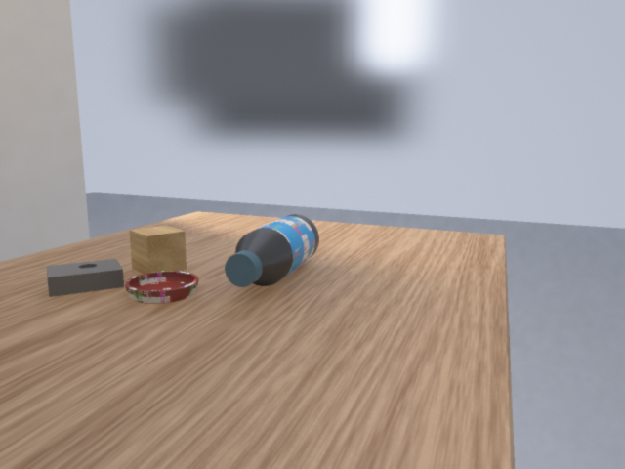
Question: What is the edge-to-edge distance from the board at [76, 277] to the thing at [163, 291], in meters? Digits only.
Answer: 0.013

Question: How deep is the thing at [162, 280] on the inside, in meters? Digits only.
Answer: 0.009

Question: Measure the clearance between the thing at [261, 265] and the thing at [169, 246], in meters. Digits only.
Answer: 0.072

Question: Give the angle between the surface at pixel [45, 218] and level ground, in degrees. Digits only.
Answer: 90

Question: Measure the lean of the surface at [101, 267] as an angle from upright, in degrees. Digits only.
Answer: 89

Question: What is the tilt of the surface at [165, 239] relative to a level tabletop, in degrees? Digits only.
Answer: 89

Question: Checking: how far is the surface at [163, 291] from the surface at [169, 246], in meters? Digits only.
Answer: 0.102

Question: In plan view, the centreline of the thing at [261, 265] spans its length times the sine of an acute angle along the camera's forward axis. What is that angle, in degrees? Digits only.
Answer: 72

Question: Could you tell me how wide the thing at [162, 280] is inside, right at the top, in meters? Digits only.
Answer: 0.058

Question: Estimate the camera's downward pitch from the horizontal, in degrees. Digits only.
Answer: 12

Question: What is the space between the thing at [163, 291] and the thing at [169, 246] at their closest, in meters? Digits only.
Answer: 0.028

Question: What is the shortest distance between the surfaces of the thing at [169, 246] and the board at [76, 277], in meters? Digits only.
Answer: 0.022

